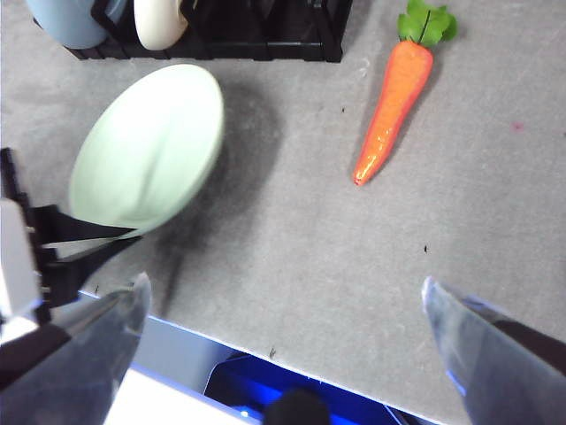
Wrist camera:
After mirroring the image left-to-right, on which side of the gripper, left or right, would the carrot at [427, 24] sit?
left
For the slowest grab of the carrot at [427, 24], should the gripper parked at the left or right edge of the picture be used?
left
